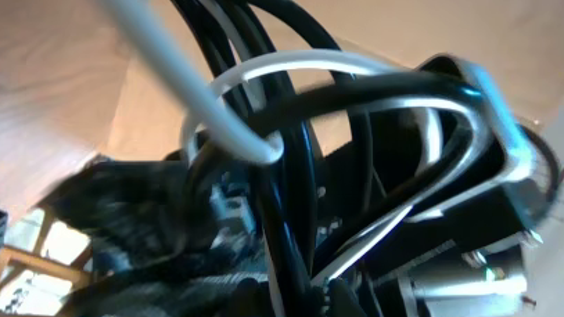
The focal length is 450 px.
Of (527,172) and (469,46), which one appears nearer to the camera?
(527,172)

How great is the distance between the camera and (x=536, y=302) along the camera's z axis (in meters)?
3.333

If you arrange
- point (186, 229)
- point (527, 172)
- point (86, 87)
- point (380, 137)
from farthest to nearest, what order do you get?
point (86, 87), point (380, 137), point (527, 172), point (186, 229)

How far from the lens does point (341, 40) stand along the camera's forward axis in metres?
0.814

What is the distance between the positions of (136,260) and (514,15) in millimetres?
833

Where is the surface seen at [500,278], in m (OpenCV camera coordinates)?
(0.099, 0.054, 0.202)

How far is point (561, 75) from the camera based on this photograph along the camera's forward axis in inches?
31.17

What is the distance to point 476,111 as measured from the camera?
118 mm

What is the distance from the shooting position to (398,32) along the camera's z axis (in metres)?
0.798

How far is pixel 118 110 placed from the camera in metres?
0.909

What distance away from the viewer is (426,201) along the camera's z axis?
5.44 inches

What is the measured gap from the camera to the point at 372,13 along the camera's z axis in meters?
0.790

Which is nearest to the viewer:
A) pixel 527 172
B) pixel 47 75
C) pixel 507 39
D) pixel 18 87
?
pixel 527 172

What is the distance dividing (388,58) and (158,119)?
46.5cm

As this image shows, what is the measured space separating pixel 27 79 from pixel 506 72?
763 mm

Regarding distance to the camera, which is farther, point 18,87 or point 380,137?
point 18,87

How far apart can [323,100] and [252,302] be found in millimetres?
41

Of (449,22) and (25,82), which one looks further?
(449,22)

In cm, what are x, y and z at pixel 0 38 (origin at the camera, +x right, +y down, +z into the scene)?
(-28.5, -12.3, 45.8)

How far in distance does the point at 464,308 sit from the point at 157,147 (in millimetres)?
798

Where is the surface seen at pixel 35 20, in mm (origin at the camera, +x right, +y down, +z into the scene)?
(-275, -155, 503)

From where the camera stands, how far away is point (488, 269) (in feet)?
0.652

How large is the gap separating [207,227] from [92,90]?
72.1 cm
